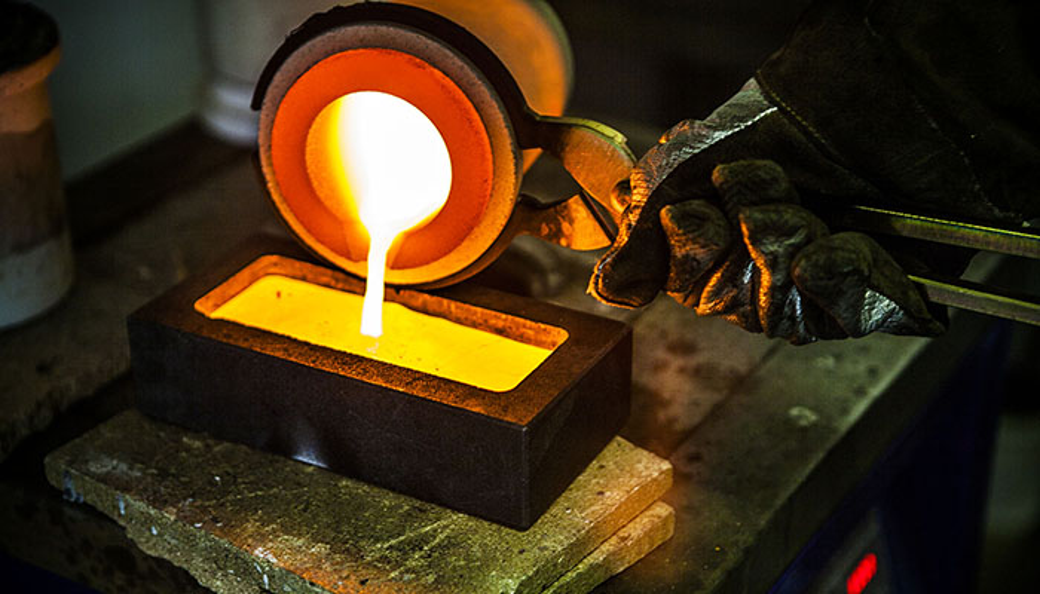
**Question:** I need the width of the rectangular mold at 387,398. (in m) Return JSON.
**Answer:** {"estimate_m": 0.072}

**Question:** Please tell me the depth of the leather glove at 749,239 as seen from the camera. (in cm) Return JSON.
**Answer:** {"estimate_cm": 61.4}

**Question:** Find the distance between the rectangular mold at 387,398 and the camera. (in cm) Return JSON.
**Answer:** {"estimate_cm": 67.6}

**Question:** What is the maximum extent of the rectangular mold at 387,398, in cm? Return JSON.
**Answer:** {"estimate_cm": 18.4}

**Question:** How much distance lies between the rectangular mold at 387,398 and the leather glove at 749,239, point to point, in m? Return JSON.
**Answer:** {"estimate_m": 0.149}

